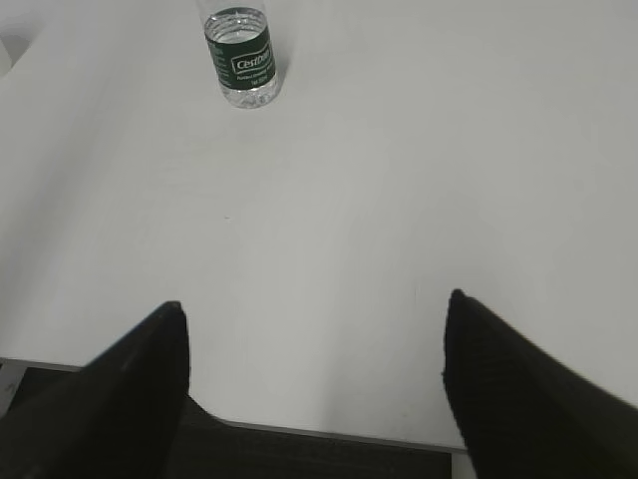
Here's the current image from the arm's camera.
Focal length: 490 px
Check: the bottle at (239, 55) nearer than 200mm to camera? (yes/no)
No
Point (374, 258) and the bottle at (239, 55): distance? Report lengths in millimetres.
Around 221mm
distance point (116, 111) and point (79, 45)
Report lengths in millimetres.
Around 138mm
